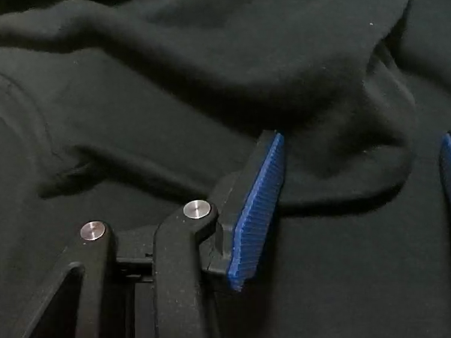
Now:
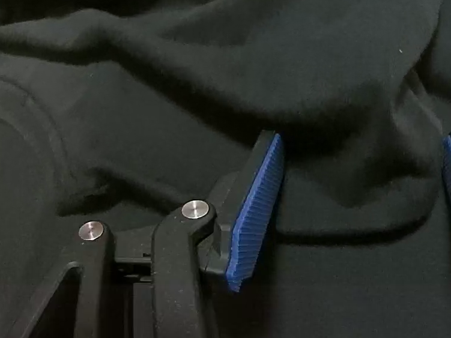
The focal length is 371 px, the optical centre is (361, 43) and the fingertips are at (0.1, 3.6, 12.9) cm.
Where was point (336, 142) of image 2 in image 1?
[310, 113]
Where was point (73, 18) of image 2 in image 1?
[58, 8]
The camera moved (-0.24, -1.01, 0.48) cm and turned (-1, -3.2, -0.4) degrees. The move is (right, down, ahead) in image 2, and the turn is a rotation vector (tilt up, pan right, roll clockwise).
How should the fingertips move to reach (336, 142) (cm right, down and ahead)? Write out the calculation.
Same point in image 1: (310, 113)
Lens distortion: small
With the camera's turn undone = (310, 113) rotated by (1, 3.2, 0.4) degrees = (331, 106)
Disparity in y = 106 - 142 = -36 px
Pixels from centre = 106 - 43 = 63 px
Depth = (focal length * move down - pixels from centre * move ahead) / disparity = (371 * (-1.01) - 63 * 0.48) / (-36) = (-374.71 - 30.24) / (-36) = -404.95 / (-36) = 11.2 cm
Right of the camera = (x - centre x) * depth / focal length = (336 - 361) * 11.2 / 371 = -0.8 cm
Down from the camera = (y - centre y) * depth / focal length = (142 - 43) * 11.2 / 371 = 3.0 cm
From the fingertips = (right, down, depth) - fingertips = (-0.8, 3.0, 11.2) - (0.1, 3.6, 12.9) = (-0.9, -0.6, -1.7) cm
Between the fingers? maybe
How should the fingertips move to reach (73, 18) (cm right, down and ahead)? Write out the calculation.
Same point in image 1: (58, 8)
Lens distortion: too large to triangulate
Estimated depth ≈ 14.6 cm
Right of the camera ≈ -14.7 cm
Down from the camera ≈ -1.3 cm
From the fingertips = (right, down, depth) - fingertips = (-14.7, -1.3, 14.6) - (0.1, 3.6, 12.9) = (-14.8, -4.9, 1.7) cm
Between the fingers? no
